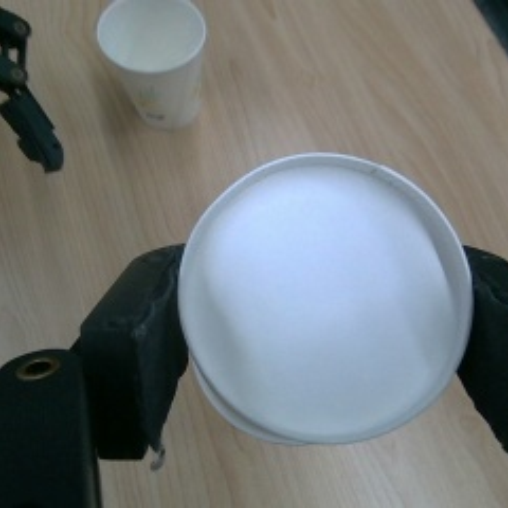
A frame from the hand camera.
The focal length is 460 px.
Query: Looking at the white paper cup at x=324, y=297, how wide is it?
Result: 53 mm
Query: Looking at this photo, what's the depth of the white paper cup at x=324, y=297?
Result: 87 mm
